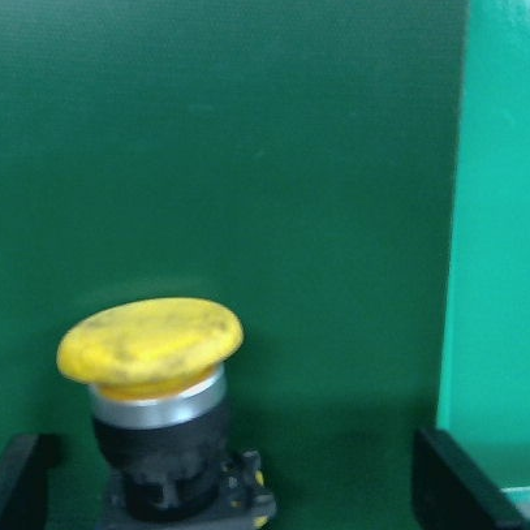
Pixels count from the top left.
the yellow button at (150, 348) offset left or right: 1.8 centimeters to the left
